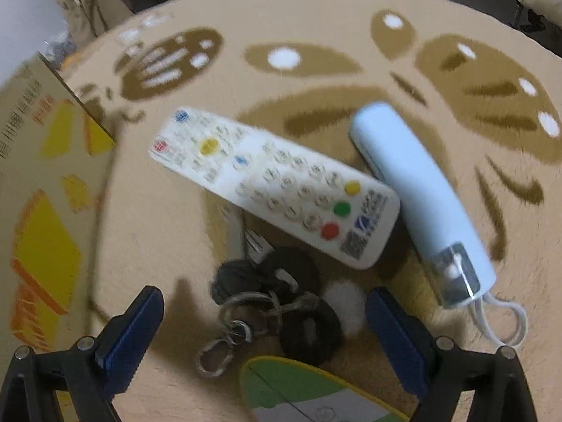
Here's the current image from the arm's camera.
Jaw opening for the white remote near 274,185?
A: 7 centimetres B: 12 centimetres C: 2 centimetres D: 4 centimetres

D: 4 centimetres

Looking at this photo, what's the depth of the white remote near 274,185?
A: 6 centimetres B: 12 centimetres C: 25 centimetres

B: 12 centimetres

